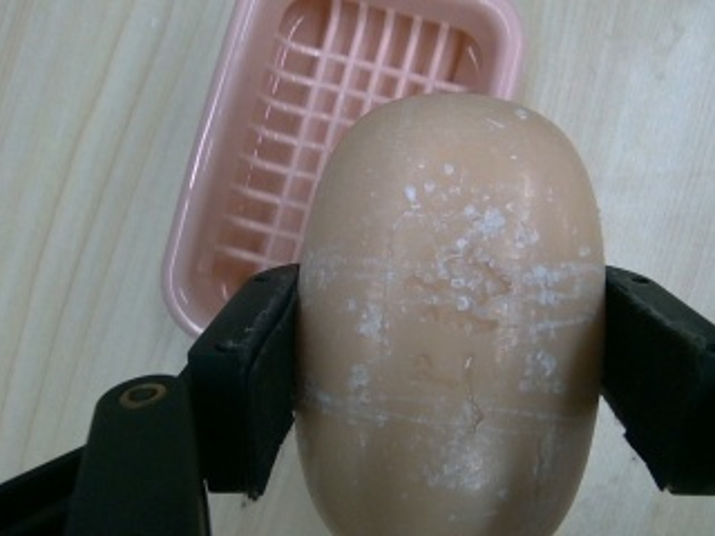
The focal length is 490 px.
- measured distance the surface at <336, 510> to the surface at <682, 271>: 14.4 cm.
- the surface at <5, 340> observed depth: 18.4 cm.
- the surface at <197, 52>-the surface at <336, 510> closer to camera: The surface at <336, 510>.
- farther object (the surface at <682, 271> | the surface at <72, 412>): The surface at <72, 412>.
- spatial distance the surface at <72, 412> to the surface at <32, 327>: 3.3 cm.
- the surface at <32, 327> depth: 18.3 cm.
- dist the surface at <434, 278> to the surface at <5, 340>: 17.7 cm.
